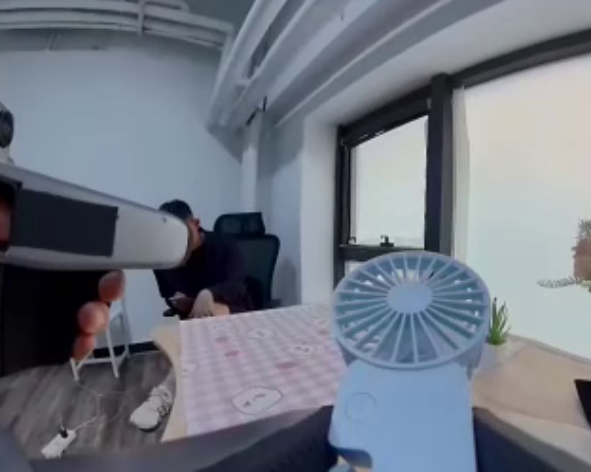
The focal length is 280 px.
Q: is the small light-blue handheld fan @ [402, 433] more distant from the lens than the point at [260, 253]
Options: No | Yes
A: No
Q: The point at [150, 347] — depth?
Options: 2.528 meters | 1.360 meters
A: 2.528 meters
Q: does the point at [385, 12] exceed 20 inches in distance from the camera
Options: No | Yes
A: Yes
